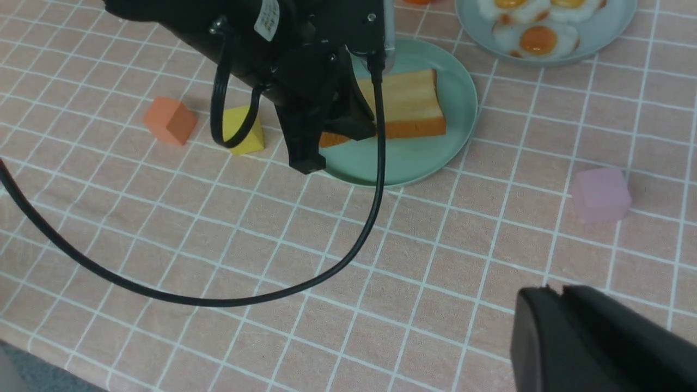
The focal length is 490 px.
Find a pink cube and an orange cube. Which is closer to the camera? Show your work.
Pink cube: at (599, 187), depth ~ 41.0 cm
Orange cube: at (170, 118), depth ~ 52.6 cm
Compare the depths: 41.0 < 52.6
Closer to the camera: pink cube
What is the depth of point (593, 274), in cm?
41.3
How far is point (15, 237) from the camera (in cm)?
53.3
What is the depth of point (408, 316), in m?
0.423
